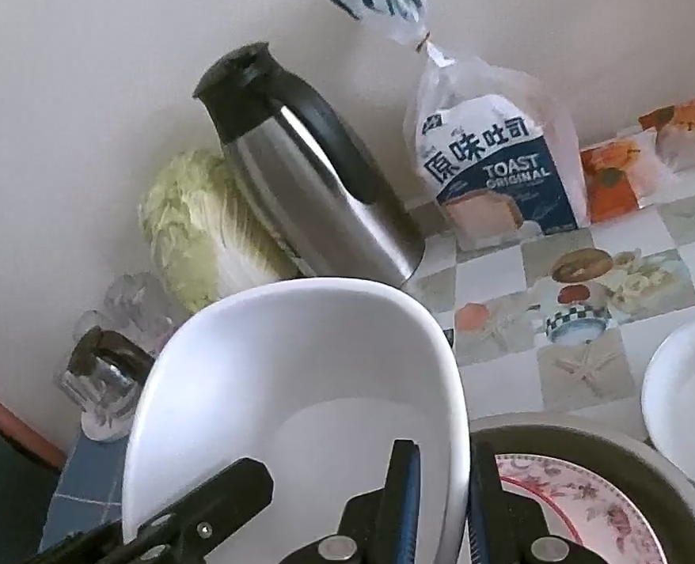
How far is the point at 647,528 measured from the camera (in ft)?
0.55

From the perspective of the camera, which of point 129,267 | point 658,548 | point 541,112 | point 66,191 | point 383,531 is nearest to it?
point 383,531

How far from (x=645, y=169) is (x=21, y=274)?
1.04 metres

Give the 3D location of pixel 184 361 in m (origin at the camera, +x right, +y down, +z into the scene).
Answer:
(-0.054, 0.025, 0.152)

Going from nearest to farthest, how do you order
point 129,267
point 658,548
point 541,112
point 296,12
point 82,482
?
point 658,548
point 541,112
point 296,12
point 82,482
point 129,267

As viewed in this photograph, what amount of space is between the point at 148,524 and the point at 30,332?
107.9 cm

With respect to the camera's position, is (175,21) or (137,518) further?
(175,21)

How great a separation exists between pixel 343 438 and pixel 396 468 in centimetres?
6.7

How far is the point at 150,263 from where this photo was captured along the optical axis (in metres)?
0.74

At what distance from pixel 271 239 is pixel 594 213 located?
33.3 cm

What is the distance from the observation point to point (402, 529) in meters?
0.08

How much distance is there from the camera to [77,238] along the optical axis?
0.73 metres

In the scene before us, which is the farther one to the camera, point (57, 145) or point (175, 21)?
point (57, 145)

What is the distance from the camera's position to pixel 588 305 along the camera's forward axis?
0.34m

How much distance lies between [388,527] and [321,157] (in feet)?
1.24

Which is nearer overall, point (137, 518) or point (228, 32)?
point (137, 518)

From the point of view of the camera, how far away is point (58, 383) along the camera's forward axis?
0.65 m

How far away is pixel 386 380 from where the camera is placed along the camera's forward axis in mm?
157

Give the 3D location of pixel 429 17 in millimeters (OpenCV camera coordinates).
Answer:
(71, -269, 435)

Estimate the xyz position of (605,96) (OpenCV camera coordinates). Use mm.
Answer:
(269, -210, 448)

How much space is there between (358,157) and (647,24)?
1.102ft

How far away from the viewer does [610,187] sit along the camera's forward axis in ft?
1.24

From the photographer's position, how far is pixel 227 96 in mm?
391
